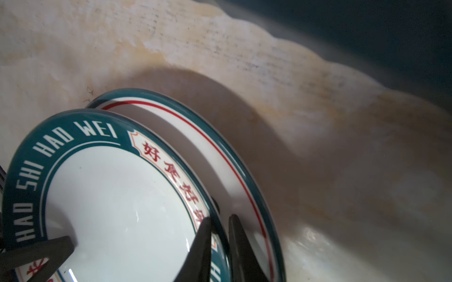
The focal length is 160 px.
The gripper is lined up with the white plate seen at <220, 169> once it moves 1 mm to the right and 33 mm up.
The forward offset of the white plate seen at <220, 169> from the gripper's fingertips along the approach axis is 7 mm.
